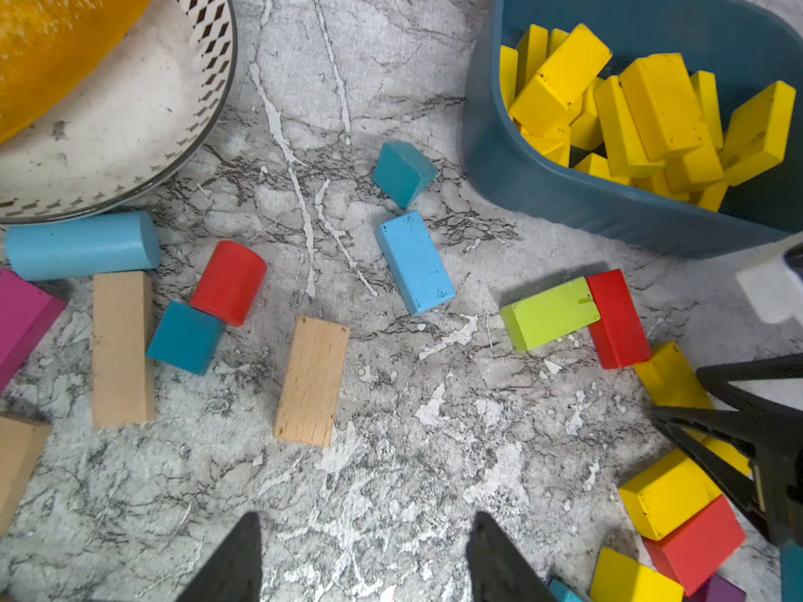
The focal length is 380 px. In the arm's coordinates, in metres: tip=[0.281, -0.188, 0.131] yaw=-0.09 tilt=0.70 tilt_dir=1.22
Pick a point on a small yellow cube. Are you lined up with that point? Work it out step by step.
Small yellow cube: pixel (637, 591)
Spot straight below the gripper: (313, 458)
Error right in the image ≈ 0.171 m
Error up in the image ≈ -0.065 m
Image right, in the arm's axes = (cos(yaw), sin(yaw)) = (cos(-0.09), sin(-0.09)) = (0.996, -0.090)
Image up, in the arm's axes = (-sin(yaw), cos(yaw)) = (0.090, 0.996)
Move = error right × image right + error up × image up = 0.171 × (0.996, -0.090) + (-0.065) × (0.090, 0.996) = (0.164, -0.080) m
New position = tip + move = (0.281, -0.188) + (0.164, -0.080) = (0.445, -0.268) m
Distance to move = √(0.164² + (-0.080)²) = 0.182 m
Lined up (within 0.02 m)? 0.182 ≥ 0.02, so no
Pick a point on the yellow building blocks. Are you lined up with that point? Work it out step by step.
Yellow building blocks: pixel (648, 107)
Spot straight below the gripper: (313, 458)
Error right in the image ≈ 0.199 m
Error up in the image ≈ 0.197 m
Image right, in the arm's axes = (cos(yaw), sin(yaw)) = (cos(-0.09), sin(-0.09)) = (0.996, -0.090)
Image up, in the arm's axes = (-sin(yaw), cos(yaw)) = (0.090, 0.996)
Move = error right × image right + error up × image up = 0.199 × (0.996, -0.090) + 0.197 × (0.090, 0.996) = (0.216, 0.178) m
New position = tip + move = (0.281, -0.188) + (0.216, 0.178) = (0.497, -0.010) m
Distance to move = √(0.216² + 0.178²) = 0.280 m
Lined up (within 0.02 m)? 0.280 ≥ 0.02, so no
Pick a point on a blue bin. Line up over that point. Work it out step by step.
Blue bin: pixel (567, 207)
Spot straight below the gripper: (313, 458)
Error right in the image ≈ 0.150 m
Error up in the image ≈ 0.139 m
Image right, in the arm's axes = (cos(yaw), sin(yaw)) = (cos(-0.09), sin(-0.09)) = (0.996, -0.090)
Image up, in the arm's axes = (-sin(yaw), cos(yaw)) = (0.090, 0.996)
Move = error right × image right + error up × image up = 0.150 × (0.996, -0.090) + 0.139 × (0.090, 0.996) = (0.162, 0.125) m
New position = tip + move = (0.281, -0.188) + (0.162, 0.125) = (0.443, -0.063) m
Distance to move = √(0.162² + 0.125²) = 0.205 m
Lined up before the move (within 0.02 m)? 0.205 ≥ 0.02, so no
